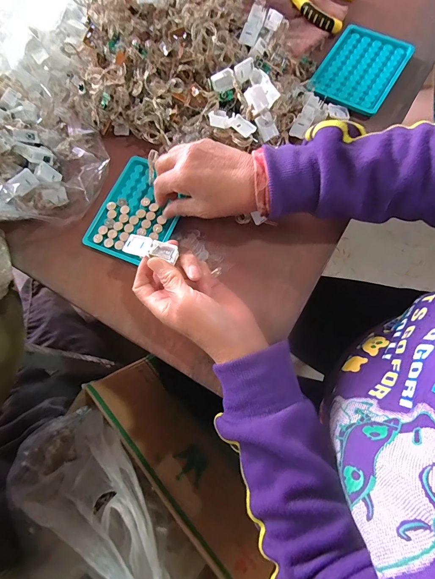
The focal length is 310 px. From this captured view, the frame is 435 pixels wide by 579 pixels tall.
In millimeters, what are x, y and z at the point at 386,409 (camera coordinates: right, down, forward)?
(134, 95, 249)

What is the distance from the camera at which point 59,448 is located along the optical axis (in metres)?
0.586

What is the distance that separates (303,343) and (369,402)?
31.5cm

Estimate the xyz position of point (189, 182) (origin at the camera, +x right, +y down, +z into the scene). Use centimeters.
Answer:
(-2.6, -10.0, 29.3)

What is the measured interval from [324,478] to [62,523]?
0.419 meters

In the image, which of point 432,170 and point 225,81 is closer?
point 432,170

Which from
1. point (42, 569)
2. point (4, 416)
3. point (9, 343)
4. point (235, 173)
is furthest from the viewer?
point (4, 416)

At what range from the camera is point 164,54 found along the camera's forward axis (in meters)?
0.368

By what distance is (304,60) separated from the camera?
0.417m

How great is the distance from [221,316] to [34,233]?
275 millimetres

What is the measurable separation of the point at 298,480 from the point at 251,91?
37.2cm

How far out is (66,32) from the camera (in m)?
0.456

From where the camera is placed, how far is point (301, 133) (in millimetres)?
377

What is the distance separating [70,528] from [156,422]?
0.184m

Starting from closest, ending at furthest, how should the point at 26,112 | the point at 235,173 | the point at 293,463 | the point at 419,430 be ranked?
the point at 419,430 → the point at 293,463 → the point at 235,173 → the point at 26,112

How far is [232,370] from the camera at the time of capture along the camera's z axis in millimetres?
263

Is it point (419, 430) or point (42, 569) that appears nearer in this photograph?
point (419, 430)

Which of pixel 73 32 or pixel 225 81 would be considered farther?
pixel 73 32

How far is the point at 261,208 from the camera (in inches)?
11.48

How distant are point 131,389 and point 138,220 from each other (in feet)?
1.139

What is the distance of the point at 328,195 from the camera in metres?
0.275

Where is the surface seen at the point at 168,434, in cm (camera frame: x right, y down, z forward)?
(-8.7, 26.0, 55.9)

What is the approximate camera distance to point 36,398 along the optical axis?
0.728 meters
